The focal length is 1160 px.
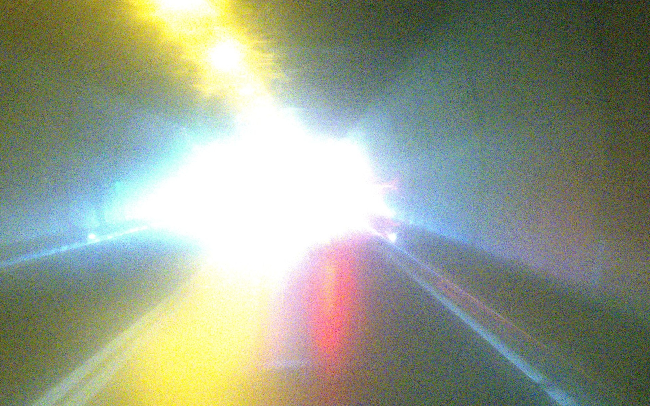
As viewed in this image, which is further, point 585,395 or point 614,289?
point 614,289

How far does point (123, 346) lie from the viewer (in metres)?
10.7

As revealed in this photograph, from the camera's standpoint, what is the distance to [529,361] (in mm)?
9707

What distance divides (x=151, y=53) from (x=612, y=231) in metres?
20.6

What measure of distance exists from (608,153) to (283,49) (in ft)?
61.7

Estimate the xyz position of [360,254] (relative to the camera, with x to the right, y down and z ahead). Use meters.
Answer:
(0.83, 1.22, 25.59)

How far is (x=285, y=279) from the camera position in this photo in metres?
25.3

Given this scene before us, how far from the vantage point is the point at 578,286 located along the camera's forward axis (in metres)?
14.3

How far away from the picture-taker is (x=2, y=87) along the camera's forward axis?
981 inches

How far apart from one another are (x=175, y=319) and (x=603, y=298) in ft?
16.0

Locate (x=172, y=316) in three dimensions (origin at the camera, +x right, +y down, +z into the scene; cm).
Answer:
(-171, 132, 1318)

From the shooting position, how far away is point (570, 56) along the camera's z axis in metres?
15.5

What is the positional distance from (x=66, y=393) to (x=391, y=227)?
17.5 meters

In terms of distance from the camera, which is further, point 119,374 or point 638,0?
point 638,0

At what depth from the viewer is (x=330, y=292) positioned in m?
25.4

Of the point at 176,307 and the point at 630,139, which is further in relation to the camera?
the point at 176,307

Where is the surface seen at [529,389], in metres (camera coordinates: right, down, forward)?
(1.48, 1.36, 8.30)

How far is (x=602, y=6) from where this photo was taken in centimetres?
1348

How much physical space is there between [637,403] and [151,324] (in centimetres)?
670

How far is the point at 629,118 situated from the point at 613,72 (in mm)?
560

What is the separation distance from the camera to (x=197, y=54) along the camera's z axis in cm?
3196

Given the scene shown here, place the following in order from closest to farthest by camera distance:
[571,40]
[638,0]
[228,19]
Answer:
1. [638,0]
2. [571,40]
3. [228,19]

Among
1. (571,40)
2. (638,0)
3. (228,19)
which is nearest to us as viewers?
(638,0)
